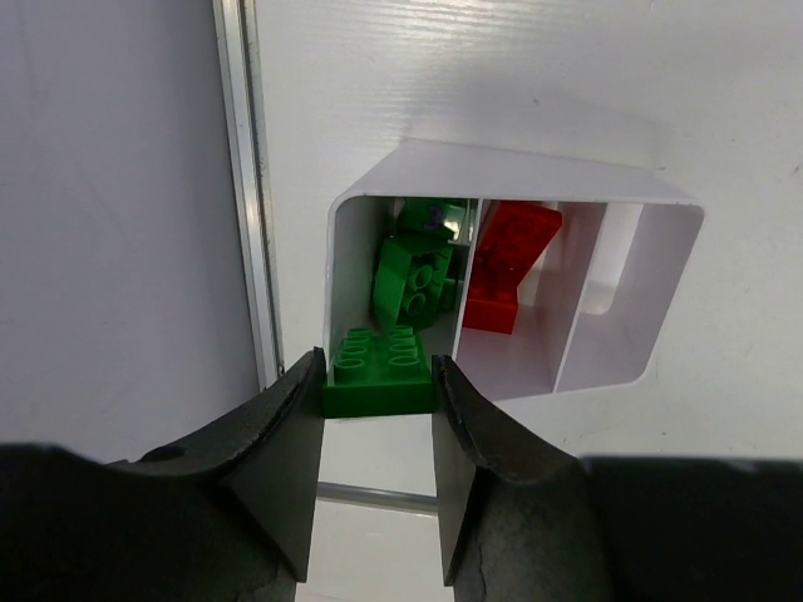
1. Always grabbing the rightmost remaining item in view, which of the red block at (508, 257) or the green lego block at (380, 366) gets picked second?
the green lego block
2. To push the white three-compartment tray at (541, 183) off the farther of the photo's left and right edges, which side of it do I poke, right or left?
right
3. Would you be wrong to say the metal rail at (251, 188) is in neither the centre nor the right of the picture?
no
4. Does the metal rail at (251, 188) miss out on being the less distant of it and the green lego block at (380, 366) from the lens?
yes
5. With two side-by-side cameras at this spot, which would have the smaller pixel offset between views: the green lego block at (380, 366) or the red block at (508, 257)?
the red block
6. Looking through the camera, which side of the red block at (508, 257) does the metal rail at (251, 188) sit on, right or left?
left
